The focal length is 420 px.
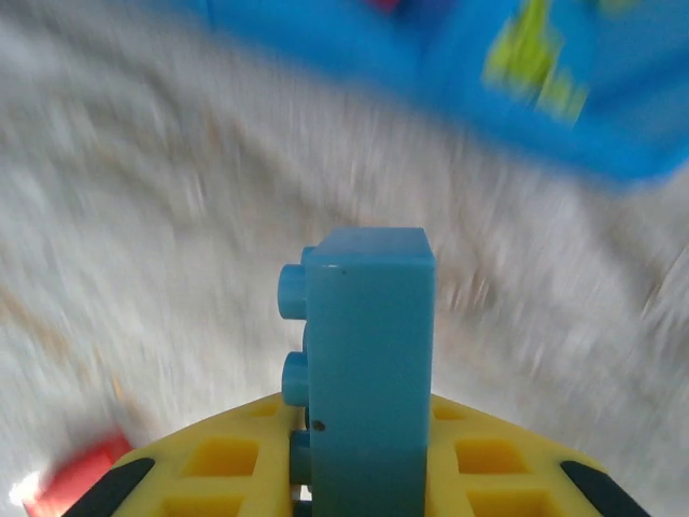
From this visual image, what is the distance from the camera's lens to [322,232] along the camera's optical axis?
9.23 inches

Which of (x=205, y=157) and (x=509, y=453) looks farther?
(x=205, y=157)

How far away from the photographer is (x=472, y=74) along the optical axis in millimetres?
198

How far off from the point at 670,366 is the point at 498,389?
0.509 feet

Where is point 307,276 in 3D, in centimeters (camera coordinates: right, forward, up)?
(-0.6, 5.9, -0.2)

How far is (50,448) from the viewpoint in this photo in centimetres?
18.7

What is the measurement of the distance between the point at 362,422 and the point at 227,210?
17.6 cm

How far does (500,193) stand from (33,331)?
26.7 centimetres

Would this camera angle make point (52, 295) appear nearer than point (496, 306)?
Yes

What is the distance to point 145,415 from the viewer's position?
20.0cm

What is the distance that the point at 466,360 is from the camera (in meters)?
0.258

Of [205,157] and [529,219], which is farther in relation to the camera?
[529,219]

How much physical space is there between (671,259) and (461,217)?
0.190 metres

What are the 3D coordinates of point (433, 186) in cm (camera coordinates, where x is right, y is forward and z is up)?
(5.1, 26.0, 4.4)

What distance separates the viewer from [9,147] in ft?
0.624

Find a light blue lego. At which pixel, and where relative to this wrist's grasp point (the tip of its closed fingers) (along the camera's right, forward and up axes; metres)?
(371,355), offset (0.002, -0.032, 0.021)

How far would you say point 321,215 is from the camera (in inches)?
9.26

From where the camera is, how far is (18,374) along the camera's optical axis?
7.28 inches
